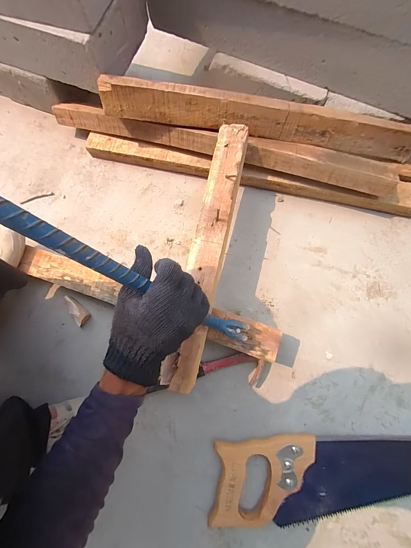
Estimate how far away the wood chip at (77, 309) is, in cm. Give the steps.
Opposite edges: (64, 296), (88, 320)
Physical span ≈ 6.7 cm
Span in the image = √((88 - 64)² + (320 - 296)²) = 34 px
Focal length ≈ 240 px
Depth = focal length · physical span / span in the image = 240 · 6.7 / 34 = 47.3 cm
